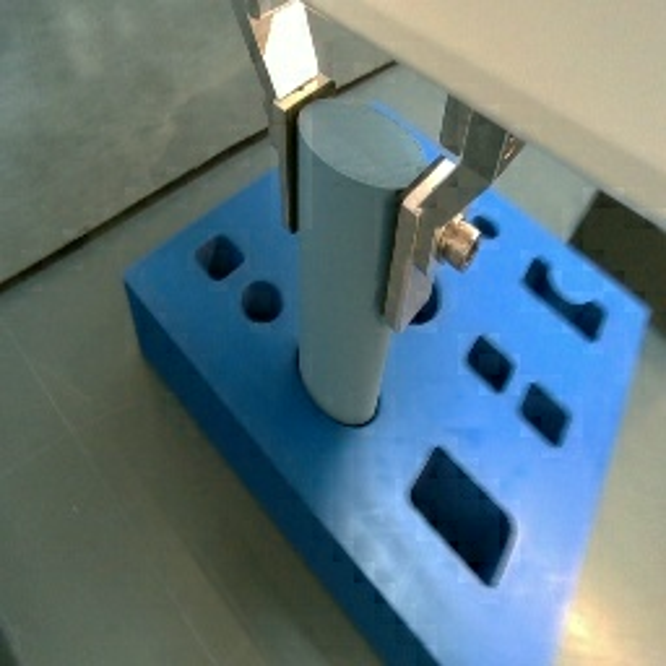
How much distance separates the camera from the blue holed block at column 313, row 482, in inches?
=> 6.8 in.
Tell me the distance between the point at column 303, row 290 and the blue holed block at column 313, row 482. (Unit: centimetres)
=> Close to 6.3 cm.
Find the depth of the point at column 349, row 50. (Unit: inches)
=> Depth: 17.2 in.
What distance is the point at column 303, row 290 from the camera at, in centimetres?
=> The camera is 15.4 cm from the point at column 303, row 290.
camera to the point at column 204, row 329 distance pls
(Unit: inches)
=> The camera is 7.9 in from the point at column 204, row 329.
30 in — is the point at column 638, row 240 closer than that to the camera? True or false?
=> True.
